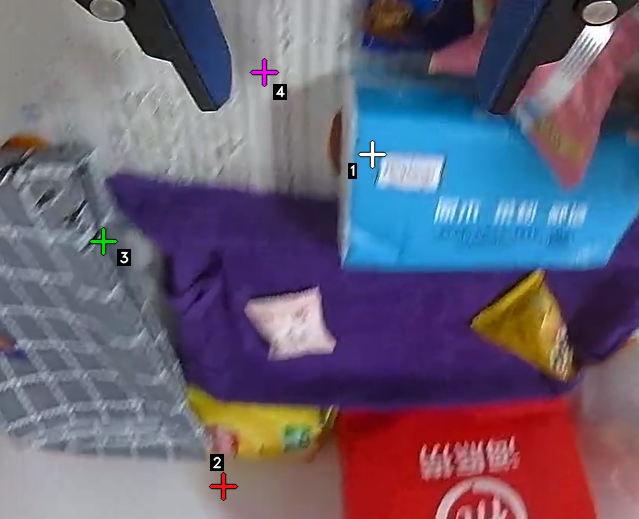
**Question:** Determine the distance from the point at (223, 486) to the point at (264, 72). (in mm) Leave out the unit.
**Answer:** 434

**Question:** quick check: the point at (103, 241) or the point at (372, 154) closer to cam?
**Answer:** point at (372, 154)

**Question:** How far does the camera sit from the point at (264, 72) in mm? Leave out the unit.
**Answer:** 213

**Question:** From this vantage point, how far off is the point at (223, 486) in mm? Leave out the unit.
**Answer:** 473

